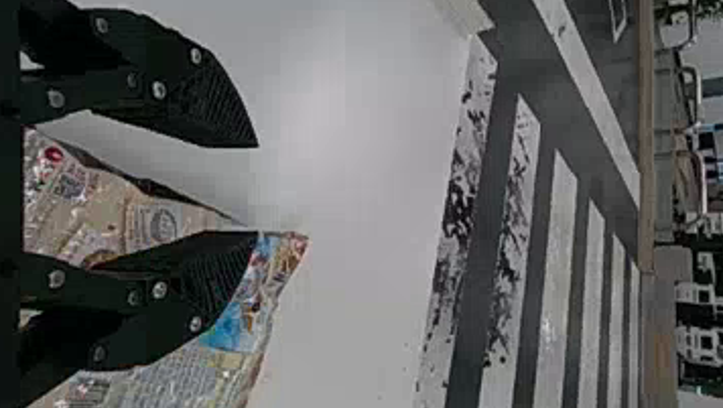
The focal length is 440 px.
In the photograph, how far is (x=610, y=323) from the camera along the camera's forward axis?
4.16 meters

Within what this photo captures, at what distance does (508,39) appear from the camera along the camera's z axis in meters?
2.63

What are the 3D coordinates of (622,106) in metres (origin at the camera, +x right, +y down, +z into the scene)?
(3.231, -1.208, 5.177)

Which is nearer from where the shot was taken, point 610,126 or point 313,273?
point 313,273

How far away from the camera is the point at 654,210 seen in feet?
18.93

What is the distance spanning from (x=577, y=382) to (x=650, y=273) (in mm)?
3112

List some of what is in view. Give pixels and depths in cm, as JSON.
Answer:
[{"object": "bag", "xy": [173, 380], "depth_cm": 26.1}]

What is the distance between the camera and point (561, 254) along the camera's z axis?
10.367 ft

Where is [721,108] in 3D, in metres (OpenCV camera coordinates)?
(9.921, -2.624, 11.270)

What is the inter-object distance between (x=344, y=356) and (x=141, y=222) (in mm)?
243

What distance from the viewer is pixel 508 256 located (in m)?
2.47

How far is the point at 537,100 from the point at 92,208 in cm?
312.0

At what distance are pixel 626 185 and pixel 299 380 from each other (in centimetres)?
571.3

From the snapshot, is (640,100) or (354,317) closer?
(354,317)

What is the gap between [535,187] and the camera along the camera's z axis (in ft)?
9.28

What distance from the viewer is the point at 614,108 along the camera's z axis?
477.5 centimetres

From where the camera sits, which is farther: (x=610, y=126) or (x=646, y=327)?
(x=646, y=327)

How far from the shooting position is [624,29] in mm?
5535
